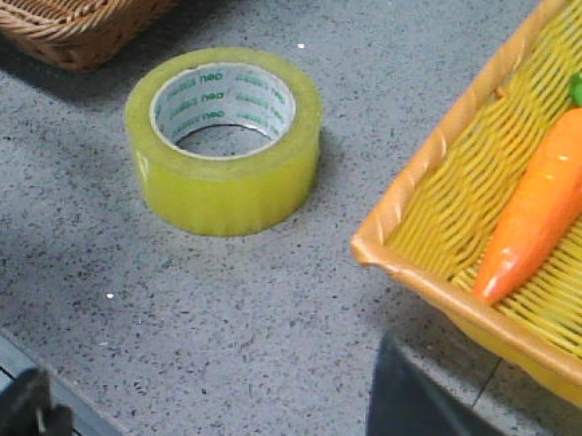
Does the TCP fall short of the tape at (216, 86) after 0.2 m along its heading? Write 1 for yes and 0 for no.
1
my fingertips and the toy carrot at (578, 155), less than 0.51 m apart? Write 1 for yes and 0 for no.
1
